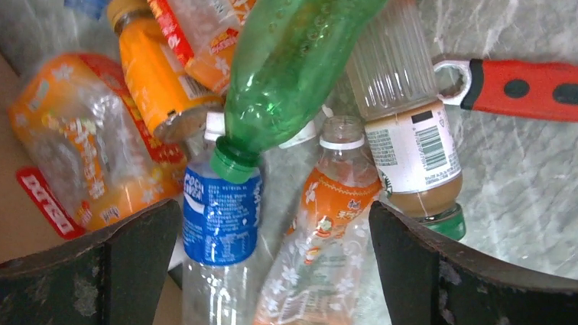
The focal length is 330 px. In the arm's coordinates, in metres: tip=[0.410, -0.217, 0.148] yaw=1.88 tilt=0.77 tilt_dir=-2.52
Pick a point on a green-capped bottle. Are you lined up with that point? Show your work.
Green-capped bottle: pixel (308, 19)
Going straight down, the gripper lands at: (312, 174)
Offset right in the image ~ 0.008 m
Offset up in the image ~ 0.087 m
Image right, in the arm's axes = (cos(yaw), sin(yaw)) = (cos(1.88), sin(1.88)) = (-0.304, 0.953)
Image up, in the arm's axes = (-sin(yaw), cos(yaw)) = (-0.953, -0.304)
Move = offset right * image right + offset up * image up = 0.008 * (-0.304, 0.953) + 0.087 * (-0.953, -0.304) = (-0.085, -0.019) m
Target = tip + move = (0.410, -0.217) + (-0.085, -0.019) = (0.325, -0.236) m
Length of the move = sqrt((-0.085)**2 + (-0.019)**2) = 0.087 m
Lined up (within 0.02 m)? 0.087 >= 0.02, so no
